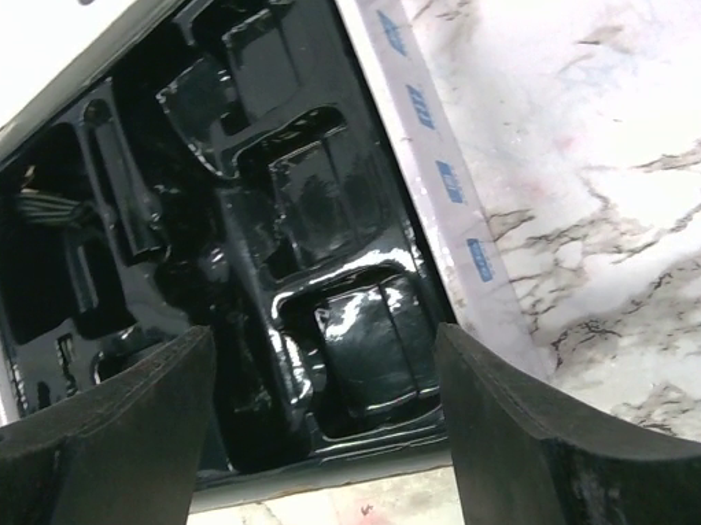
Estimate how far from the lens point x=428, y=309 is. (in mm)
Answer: 179mm or so.
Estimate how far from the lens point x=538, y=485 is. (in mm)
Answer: 70mm or so.
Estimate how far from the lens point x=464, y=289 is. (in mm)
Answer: 168mm or so.
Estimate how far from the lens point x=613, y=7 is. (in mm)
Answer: 189mm or so.
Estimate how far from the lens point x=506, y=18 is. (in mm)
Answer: 207mm or so.
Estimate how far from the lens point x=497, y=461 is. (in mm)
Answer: 88mm or so.
